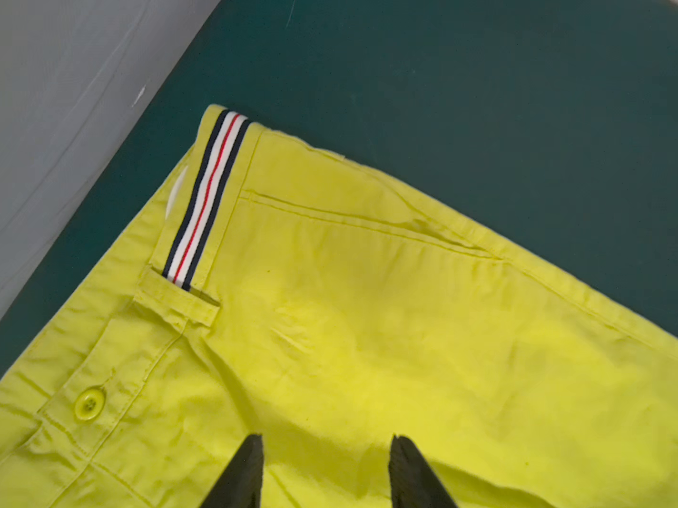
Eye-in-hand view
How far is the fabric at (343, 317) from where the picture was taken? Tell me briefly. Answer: I'd say 19.7 centimetres.
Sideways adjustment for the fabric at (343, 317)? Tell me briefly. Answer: For the fabric at (343, 317): 1.0 centimetres right.
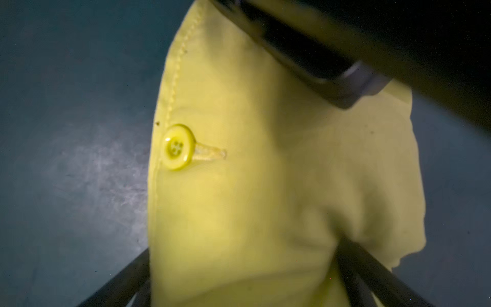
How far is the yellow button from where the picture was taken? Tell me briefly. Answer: I'd say 8.5 centimetres.
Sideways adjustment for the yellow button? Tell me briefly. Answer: For the yellow button: 3.5 centimetres left.
